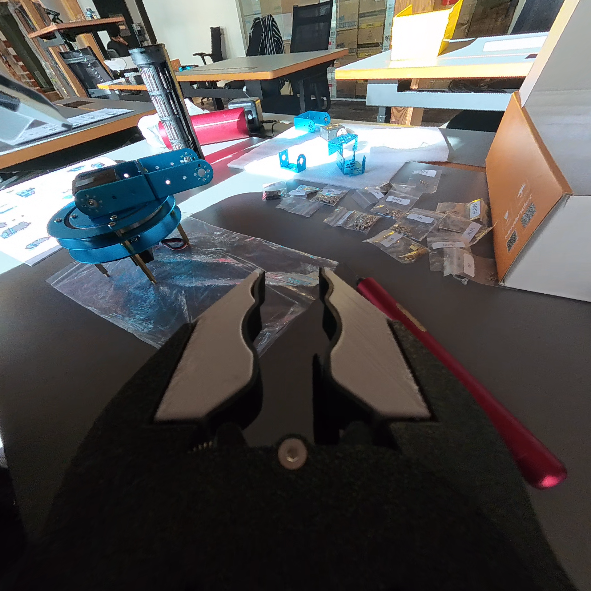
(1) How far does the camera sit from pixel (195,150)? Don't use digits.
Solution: forty-nine centimetres
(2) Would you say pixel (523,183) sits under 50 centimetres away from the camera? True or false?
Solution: true
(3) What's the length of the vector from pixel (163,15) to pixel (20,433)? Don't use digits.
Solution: seven hundred sixty-three centimetres
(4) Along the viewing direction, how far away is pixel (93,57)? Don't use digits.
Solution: two hundred eighty-four centimetres
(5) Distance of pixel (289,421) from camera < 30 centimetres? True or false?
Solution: true
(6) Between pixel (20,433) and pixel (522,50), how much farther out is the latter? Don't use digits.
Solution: seventy-two centimetres
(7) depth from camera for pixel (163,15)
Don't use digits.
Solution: four hundred eighty-four centimetres
